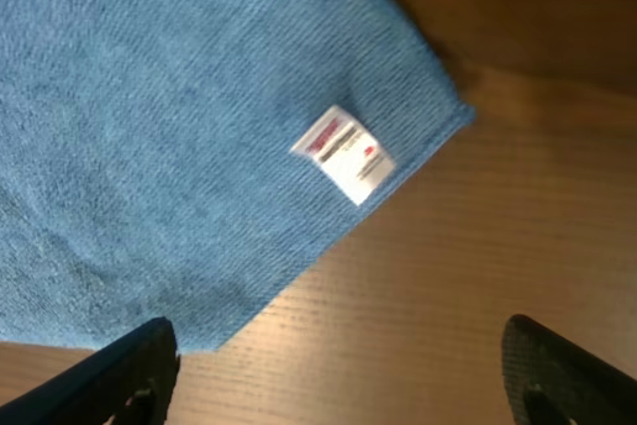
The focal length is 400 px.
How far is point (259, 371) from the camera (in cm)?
18.5
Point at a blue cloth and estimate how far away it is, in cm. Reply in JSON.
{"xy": [137, 209], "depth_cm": 16.0}
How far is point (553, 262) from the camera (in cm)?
15.5
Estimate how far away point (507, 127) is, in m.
0.138
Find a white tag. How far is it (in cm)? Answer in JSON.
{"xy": [338, 142], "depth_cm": 14.3}
